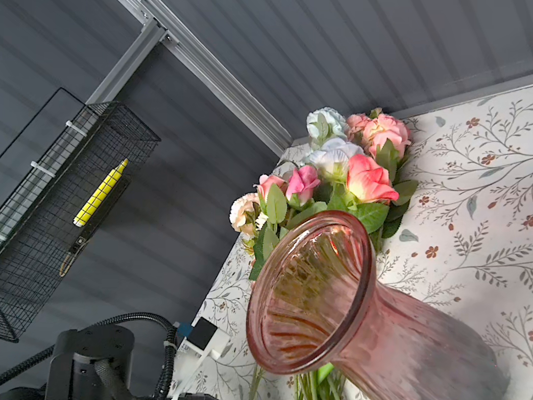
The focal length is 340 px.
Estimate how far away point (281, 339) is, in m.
0.21
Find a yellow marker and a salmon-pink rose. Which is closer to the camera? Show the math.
Yellow marker: at (114, 175), depth ≈ 55.4 cm
Salmon-pink rose: at (369, 183), depth ≈ 44.7 cm
Compare the depths: 44.7 < 55.4
Closer: salmon-pink rose
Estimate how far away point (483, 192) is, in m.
0.41
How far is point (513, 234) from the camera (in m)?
0.36
